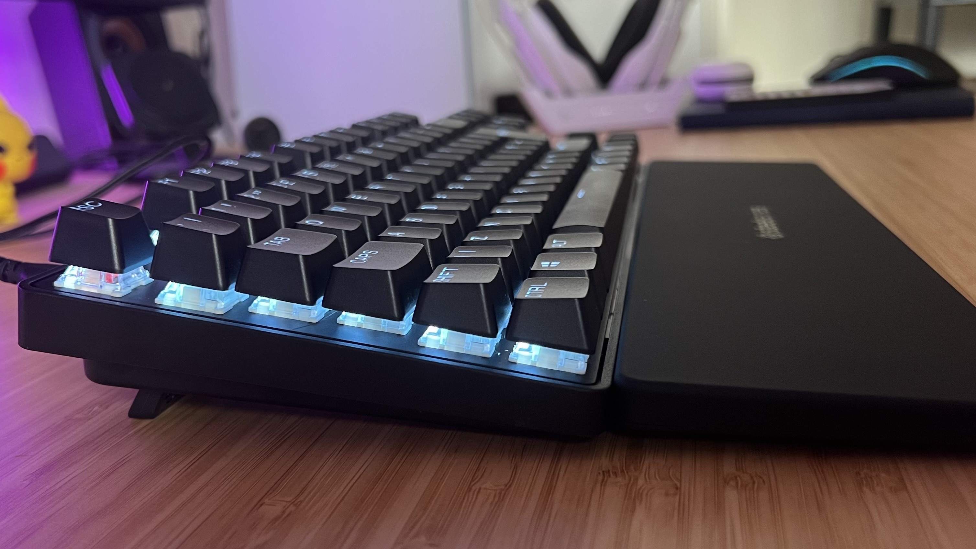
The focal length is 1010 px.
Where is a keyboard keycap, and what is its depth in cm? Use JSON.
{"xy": [290, 266], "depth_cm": 22.8}
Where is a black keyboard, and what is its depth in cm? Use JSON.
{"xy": [362, 276], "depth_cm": 22.4}
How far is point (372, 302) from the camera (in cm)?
22.4
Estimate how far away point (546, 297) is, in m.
0.219
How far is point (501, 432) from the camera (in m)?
0.226
